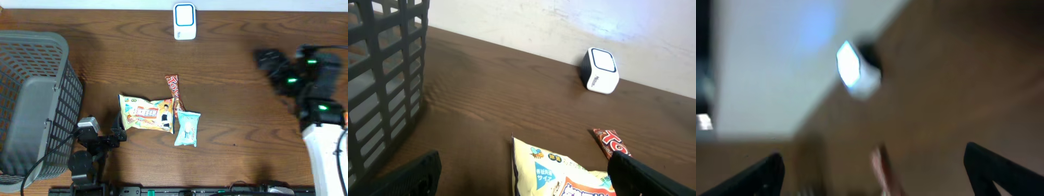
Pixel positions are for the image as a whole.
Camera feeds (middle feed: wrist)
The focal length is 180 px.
the scanner at [602, 70] forward separation from the fingertips along the tool axis ... 39 centimeters.
the snack bag at [560, 174] forward separation from the fingertips along the tool axis ... 7 centimeters.
the basket at [380, 76] forward separation from the fingertips along the tool axis ... 6 centimeters.
